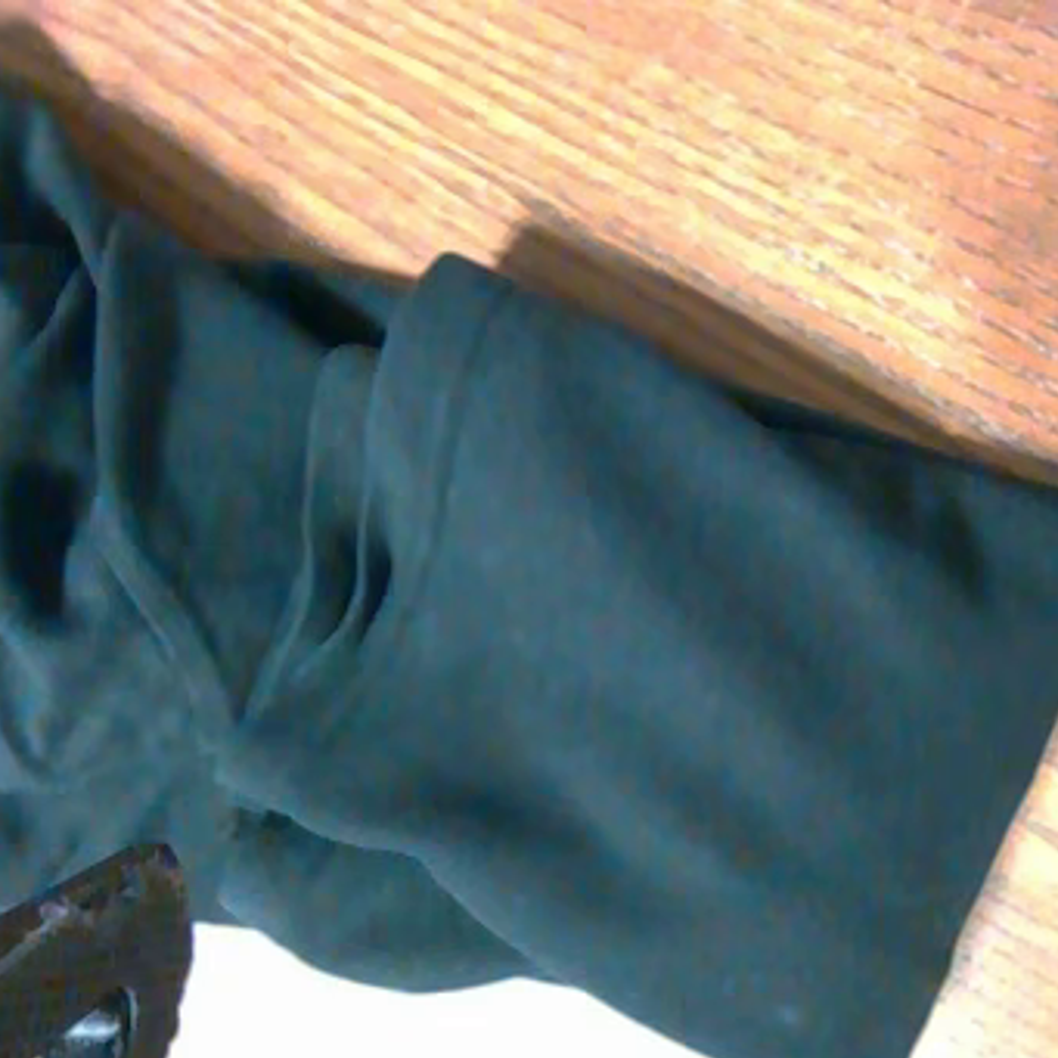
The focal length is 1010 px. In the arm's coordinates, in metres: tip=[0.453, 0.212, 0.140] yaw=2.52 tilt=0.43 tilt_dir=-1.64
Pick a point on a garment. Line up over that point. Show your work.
Garment: pixel (566, 684)
Where the gripper would land: (825, 664)
Gap right in the picture ≈ -0.060 m
Gap up in the picture ≈ -0.006 m
Picture right, in the arm's axes = (cos(yaw), sin(yaw)) = (cos(2.52), sin(2.52)) = (-0.813, 0.582)
Picture up, in the arm's axes = (-sin(yaw), cos(yaw)) = (-0.582, -0.813)
Move = gap right × picture right + gap up × picture up = -0.060 × (-0.813, 0.582) + (-0.006) × (-0.582, -0.813) = (0.052, -0.030) m
Goal = tip + move = (0.453, 0.212) + (0.052, -0.030) = (0.505, 0.182) m
Distance to move = √(0.052² + (-0.030)²) = 0.060 m
Lined up to begin with (within 0.02 m)? 0.060 ≥ 0.02, so no
